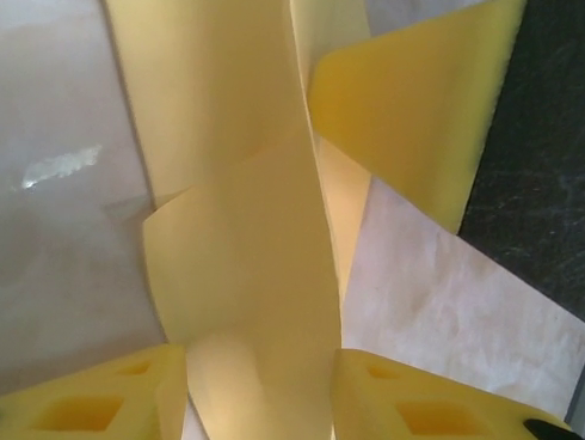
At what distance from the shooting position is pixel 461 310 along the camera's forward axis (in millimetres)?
205

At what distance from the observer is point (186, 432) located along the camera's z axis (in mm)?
104

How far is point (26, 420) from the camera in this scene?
6.1 centimetres

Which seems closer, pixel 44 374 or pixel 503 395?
pixel 44 374

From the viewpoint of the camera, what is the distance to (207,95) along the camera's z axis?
3.92 inches

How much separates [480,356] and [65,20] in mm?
211

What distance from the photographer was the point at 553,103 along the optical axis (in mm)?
65

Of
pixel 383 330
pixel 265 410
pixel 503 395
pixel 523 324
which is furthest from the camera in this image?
pixel 523 324

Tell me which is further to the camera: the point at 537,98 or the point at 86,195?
the point at 86,195

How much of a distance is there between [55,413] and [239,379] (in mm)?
46

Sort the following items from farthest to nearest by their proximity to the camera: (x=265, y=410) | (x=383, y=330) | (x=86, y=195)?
(x=383, y=330), (x=265, y=410), (x=86, y=195)

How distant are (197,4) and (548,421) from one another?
9.6cm

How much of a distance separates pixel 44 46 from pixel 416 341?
0.153 metres

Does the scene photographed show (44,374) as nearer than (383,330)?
Yes

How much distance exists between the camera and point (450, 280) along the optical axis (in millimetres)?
198

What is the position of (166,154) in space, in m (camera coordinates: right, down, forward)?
(-0.026, -0.014, 0.096)

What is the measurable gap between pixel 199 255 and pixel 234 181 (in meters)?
0.018

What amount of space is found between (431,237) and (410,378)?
11.4cm

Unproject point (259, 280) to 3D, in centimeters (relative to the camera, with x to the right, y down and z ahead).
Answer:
(-0.7, 1.3, 10.6)

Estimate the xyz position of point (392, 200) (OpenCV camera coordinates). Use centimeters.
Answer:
(3.4, -0.7, 16.5)

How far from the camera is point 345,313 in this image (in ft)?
0.479

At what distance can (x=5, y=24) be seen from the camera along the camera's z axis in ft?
0.247

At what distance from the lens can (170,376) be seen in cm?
7.8
